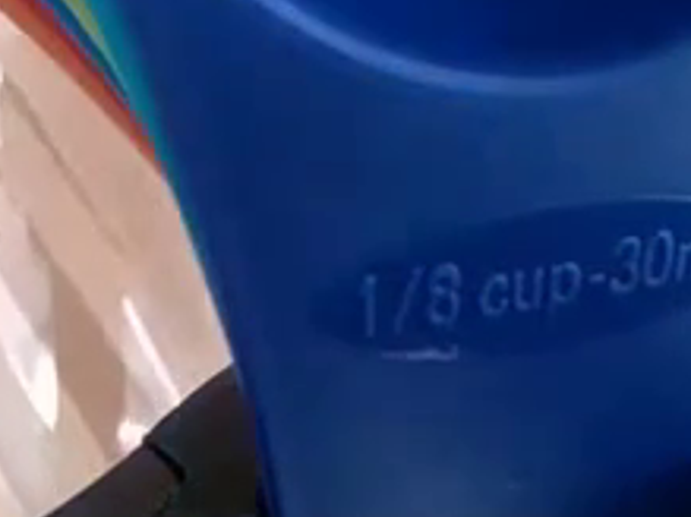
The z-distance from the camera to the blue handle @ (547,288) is 64 mm.
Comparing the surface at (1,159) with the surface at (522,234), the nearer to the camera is the surface at (522,234).
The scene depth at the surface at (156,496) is 67 mm.
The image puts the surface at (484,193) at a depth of 60 mm.
